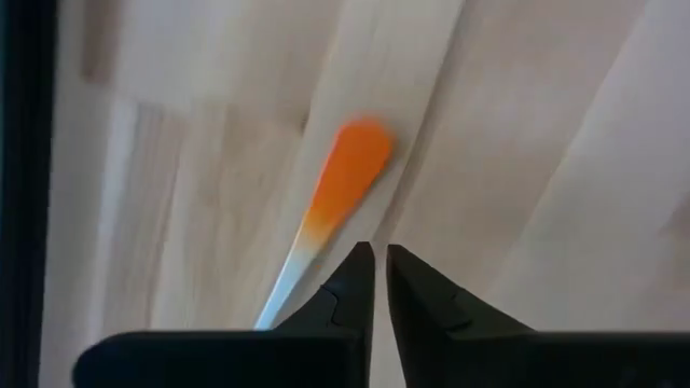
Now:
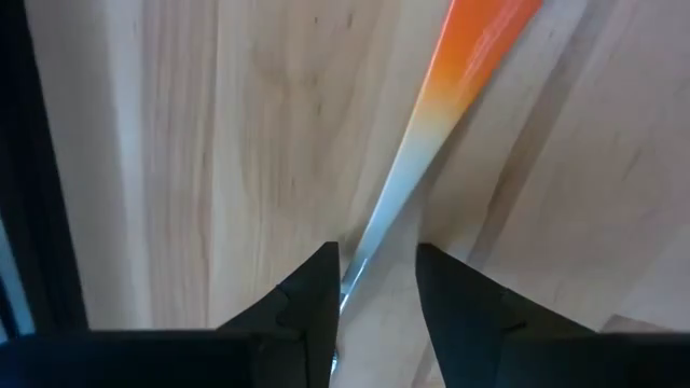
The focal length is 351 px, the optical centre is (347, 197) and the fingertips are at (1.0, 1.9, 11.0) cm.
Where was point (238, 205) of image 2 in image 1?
[178, 285]
